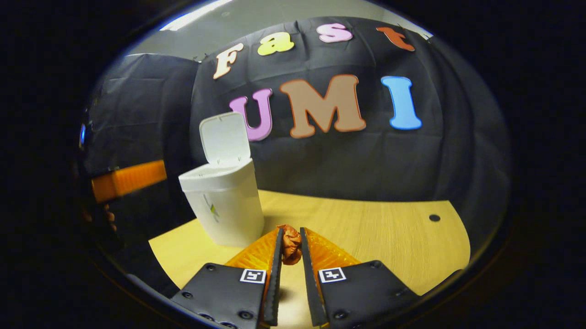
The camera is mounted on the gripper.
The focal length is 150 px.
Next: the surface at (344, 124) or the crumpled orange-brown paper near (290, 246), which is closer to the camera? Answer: The crumpled orange-brown paper near (290, 246)
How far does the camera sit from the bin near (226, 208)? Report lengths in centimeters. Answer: 32.6 cm
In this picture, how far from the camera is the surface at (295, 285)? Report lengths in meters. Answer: 0.250 m
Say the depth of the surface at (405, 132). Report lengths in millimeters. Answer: 460 mm
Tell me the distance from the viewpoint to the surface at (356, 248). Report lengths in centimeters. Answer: 33.3 cm
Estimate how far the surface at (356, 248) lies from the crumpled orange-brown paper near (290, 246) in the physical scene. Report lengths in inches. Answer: 12.4 in
